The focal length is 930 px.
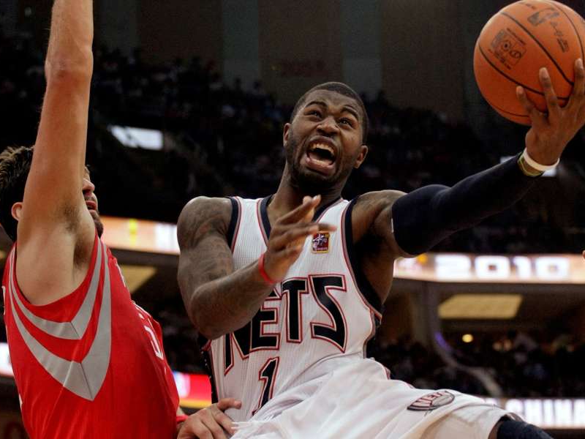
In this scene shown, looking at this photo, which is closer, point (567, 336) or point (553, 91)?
point (553, 91)

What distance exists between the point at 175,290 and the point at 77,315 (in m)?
15.7

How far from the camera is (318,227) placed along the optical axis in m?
2.75

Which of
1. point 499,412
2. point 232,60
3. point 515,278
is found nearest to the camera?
point 499,412

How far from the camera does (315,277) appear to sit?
3.36 metres

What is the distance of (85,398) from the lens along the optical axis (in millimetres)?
3406

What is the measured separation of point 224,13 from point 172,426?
21.2 metres

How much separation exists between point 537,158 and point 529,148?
4 cm

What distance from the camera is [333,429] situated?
294 centimetres

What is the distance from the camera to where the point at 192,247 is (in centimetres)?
350

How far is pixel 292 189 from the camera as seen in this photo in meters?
3.68

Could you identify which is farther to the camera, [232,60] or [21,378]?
[232,60]

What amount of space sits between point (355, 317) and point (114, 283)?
97 cm

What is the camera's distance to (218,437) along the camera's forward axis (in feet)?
10.1

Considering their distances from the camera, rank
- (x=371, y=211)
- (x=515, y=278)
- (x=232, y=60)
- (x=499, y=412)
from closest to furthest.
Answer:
(x=499, y=412), (x=371, y=211), (x=515, y=278), (x=232, y=60)

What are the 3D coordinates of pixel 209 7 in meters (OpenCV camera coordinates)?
(-2.12, -5.42, 23.75)

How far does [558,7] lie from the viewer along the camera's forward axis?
3.18m

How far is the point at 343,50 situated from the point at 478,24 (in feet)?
11.7

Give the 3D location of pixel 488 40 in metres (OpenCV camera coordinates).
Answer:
(0.67, -0.61, 3.17)

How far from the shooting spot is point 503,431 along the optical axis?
2.79m

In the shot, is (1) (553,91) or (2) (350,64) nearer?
(1) (553,91)

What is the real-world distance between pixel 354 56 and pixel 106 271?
21.0 meters

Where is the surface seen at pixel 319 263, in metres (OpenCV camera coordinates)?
(0.10, 0.16, 3.40)
